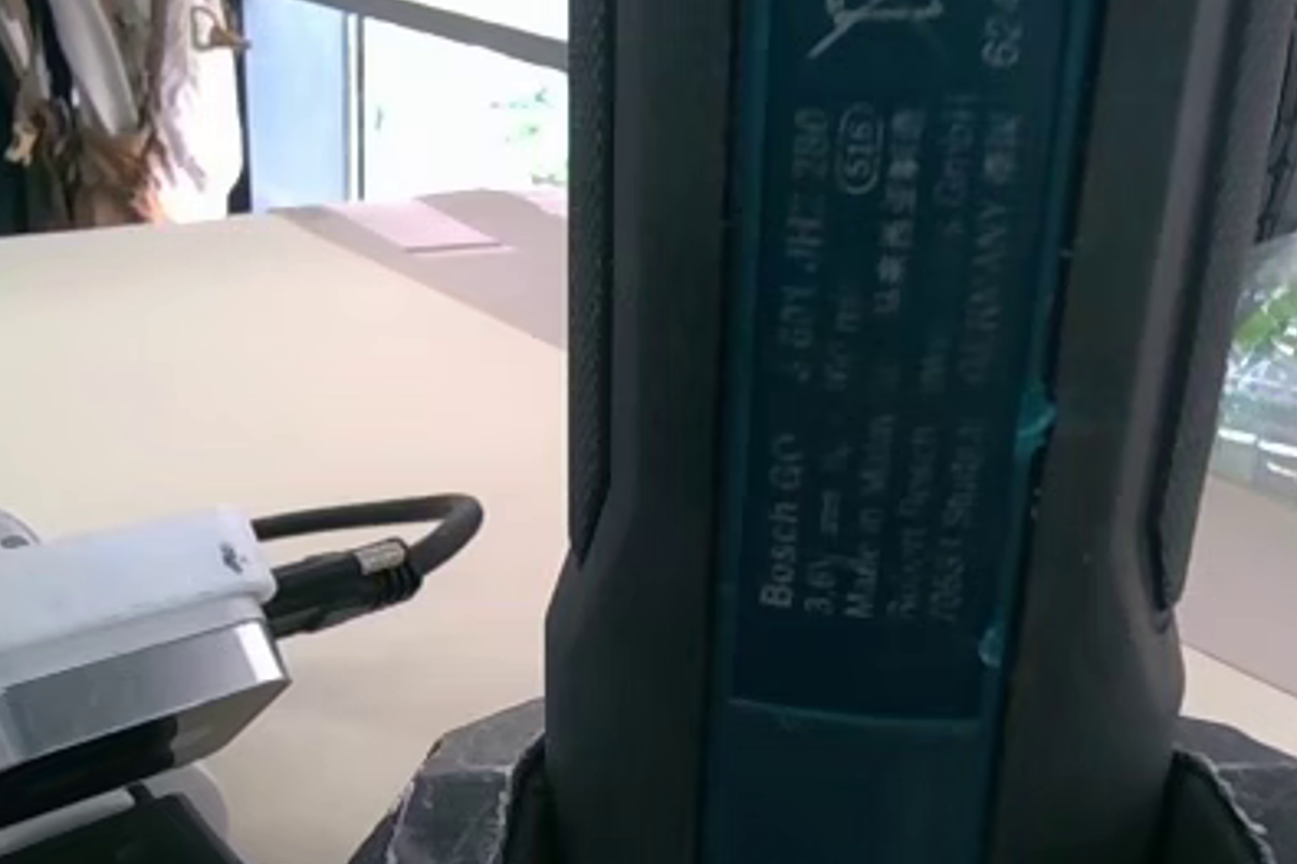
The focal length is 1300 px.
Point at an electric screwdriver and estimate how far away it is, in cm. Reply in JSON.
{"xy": [927, 77], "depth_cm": 5.7}
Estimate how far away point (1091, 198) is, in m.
0.058
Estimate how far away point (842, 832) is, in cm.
6.8
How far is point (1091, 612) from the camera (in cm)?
6.4
